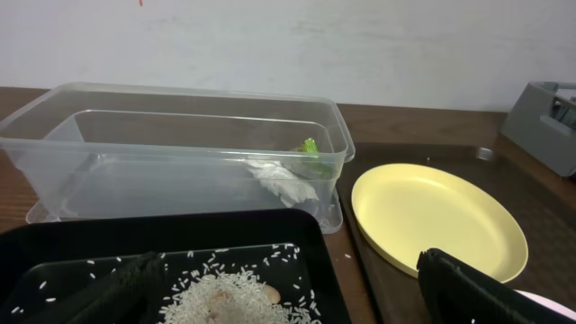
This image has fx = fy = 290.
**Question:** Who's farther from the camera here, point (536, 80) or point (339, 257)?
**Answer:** Probably point (536, 80).

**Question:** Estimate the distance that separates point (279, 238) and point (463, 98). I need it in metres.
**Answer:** Somewhere around 0.550 m.

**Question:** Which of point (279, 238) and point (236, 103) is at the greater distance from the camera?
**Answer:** I think point (236, 103).

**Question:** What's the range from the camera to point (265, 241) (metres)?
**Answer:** Its depth is about 0.287 m.

